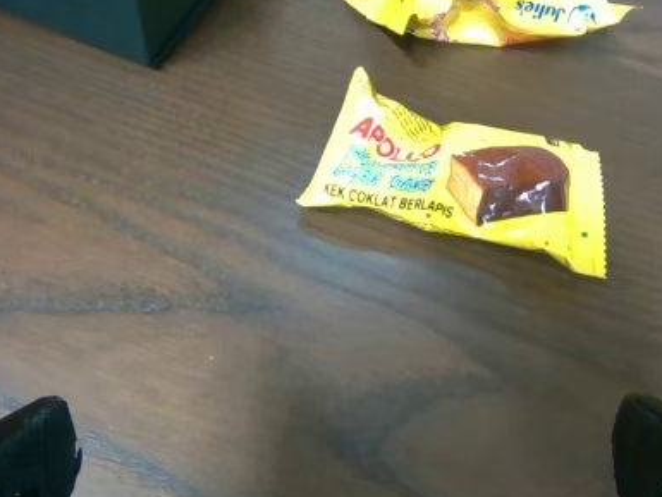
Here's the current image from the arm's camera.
### Range to the spot at x=475, y=241 in inches? Answer in a sentence.
Its depth is about 8.3 in.

### Is it more than 4 in from the camera to the spot at x=337, y=98?
yes

### Is the spot at x=570, y=239 in front of the spot at x=418, y=47, as seen from the camera?
yes

### Depth reading at the spot at x=16, y=267 in inches? Tell me briefly.
Looks like 7.2 in.

### Where along the depth axis is the spot at x=485, y=386, counting from the camera in inches? Tell me briefly.
Close to 7.4 in.

### How far does the camera sit from the spot at x=133, y=35 in inches? Answer in a sentence.
I'd say 8.3 in.

